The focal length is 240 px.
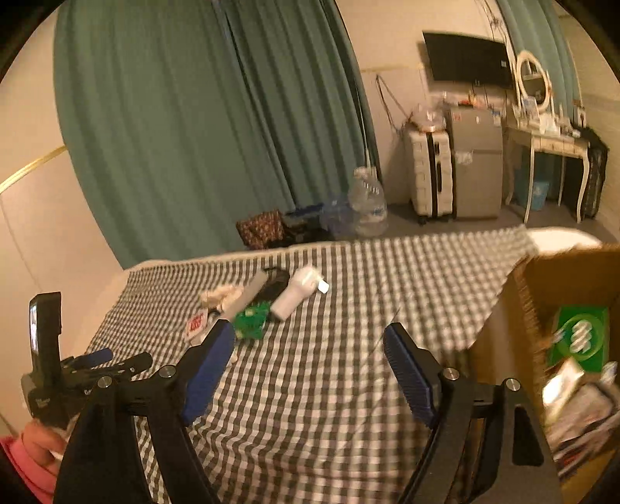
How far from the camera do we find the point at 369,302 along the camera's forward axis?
1.180 feet

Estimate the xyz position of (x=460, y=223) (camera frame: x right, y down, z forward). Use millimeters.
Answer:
(1093, -262, 1478)

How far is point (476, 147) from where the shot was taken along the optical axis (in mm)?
1152

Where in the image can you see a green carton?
(579, 337)

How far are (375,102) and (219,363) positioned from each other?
1978 mm

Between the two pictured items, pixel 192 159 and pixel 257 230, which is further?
pixel 257 230

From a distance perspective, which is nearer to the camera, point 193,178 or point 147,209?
point 147,209

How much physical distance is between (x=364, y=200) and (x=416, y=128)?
662 millimetres

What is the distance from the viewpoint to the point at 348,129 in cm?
176.0

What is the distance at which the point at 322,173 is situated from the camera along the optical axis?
2028 mm

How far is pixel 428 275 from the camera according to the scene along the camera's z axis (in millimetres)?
364

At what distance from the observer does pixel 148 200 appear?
912 millimetres

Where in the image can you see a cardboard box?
(538, 279)

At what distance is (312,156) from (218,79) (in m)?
1.05

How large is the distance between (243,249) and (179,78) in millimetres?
1280

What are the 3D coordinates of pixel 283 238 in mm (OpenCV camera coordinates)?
(-194, -149, 1724)

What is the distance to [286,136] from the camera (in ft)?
6.22

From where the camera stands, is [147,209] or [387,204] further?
[387,204]

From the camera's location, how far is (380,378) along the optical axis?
0.26m
